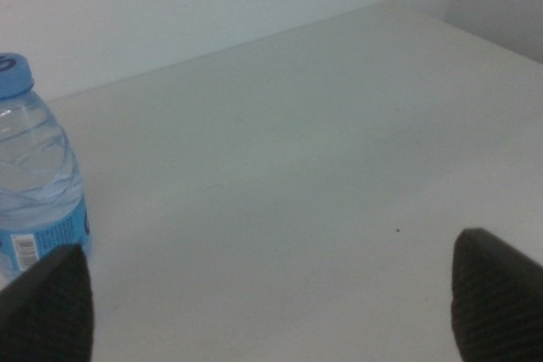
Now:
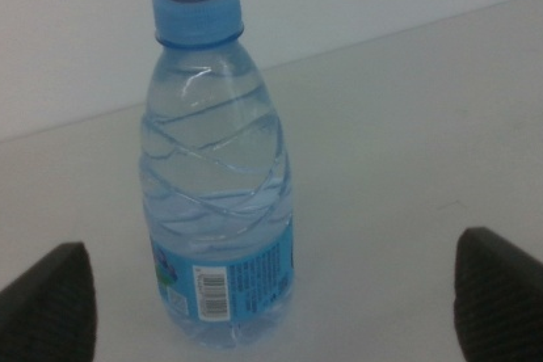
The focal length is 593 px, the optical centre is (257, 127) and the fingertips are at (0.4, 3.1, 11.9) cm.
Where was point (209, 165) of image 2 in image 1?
[18, 171]
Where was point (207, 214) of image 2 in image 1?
[20, 202]
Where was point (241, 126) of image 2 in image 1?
[38, 144]
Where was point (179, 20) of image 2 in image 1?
out of view
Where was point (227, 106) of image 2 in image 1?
[27, 133]
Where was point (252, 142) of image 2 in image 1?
[46, 153]
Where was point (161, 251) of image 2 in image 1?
out of view
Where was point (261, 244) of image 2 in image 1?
[57, 218]
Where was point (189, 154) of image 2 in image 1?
[5, 165]
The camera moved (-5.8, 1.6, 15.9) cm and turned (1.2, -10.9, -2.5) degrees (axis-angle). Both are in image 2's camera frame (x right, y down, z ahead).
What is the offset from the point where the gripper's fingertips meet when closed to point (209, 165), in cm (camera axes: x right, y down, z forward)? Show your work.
Same point in image 1: (18, 171)
Lens distortion: small
Corrected for the turn = (18, 171) rotated by (-1.2, 10.9, 2.5) degrees = (139, 173)
Disparity in x = 139 - 209 = -70 px
Pixels from centre = 139 - 257 = -118 px
Depth = (focal length * move right - pixels from centre * move ahead) / disparity = (593 * (-5.8) - (-118) * 15.9) / (-70) = (-3439.4 - (-1876.2)) / (-70) = -1563.2 / (-70) = 22.3 cm
Right of the camera = (x - centre x) * depth / focal length = (209 - 257) * 22.3 / 593 = -1.8 cm
Down from the camera = (y - centre y) * depth / focal length = (165 - 127) * 22.3 / 593 = 1.4 cm
From the fingertips = (right, down, depth) - fingertips = (-1.8, 1.4, 22.3) - (0.4, 3.1, 11.9) = (-2.2, -1.7, 10.4) cm
Between the fingers? no
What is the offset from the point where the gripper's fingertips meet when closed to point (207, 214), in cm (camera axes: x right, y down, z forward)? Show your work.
Same point in image 1: (20, 202)
Lens distortion: small
Corrected for the turn = (20, 202) rotated by (-1.2, 10.9, 2.5) degrees = (139, 203)
Disparity in x = 139 - 207 = -68 px
Pixels from centre = 139 - 257 = -118 px
Depth = (focal length * move right - pixels from centre * move ahead) / disparity = (593 * (-5.8) - (-118) * 15.9) / (-68) = (-3439.4 - (-1876.2)) / (-68) = -1563.2 / (-68) = 23.0 cm
Right of the camera = (x - centre x) * depth / focal length = (207 - 257) * 23.0 / 593 = -1.9 cm
Down from the camera = (y - centre y) * depth / focal length = (214 - 127) * 23.0 / 593 = 3.4 cm
From the fingertips = (right, down, depth) - fingertips = (-1.9, 3.4, 23.0) - (0.4, 3.1, 11.9) = (-2.3, 0.3, 11.1) cm
Between the fingers? no
